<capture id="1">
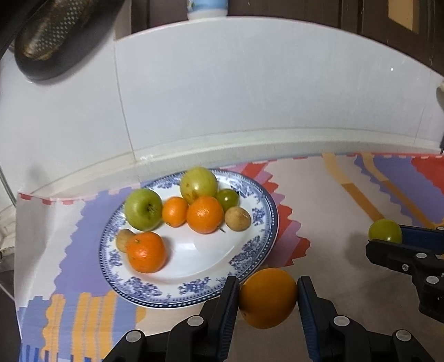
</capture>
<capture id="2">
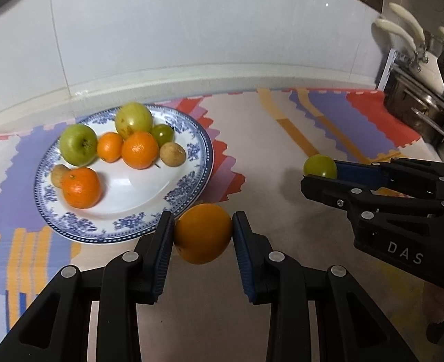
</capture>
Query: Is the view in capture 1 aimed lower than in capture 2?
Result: No
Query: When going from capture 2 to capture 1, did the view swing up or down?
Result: Up
